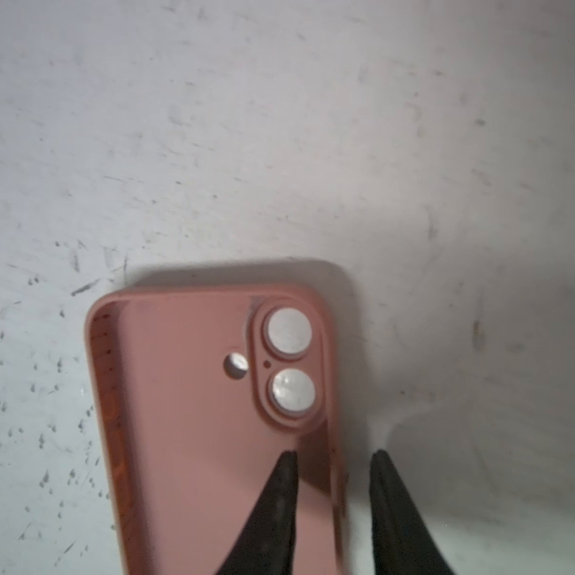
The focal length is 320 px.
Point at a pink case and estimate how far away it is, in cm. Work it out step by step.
Location: (194, 423)
Endpoints: (101, 437), (338, 427)
Size in pixels = sqrt((338 - 101)^2 + (437 - 427)^2) = 237 px
Real size: about 7.6 cm
Distance from the camera = focal length * real size / size in pixels = 320 * 7.6 / 237 = 10.3 cm
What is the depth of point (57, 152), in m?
0.096
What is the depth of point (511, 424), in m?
0.093
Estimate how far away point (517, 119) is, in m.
0.082
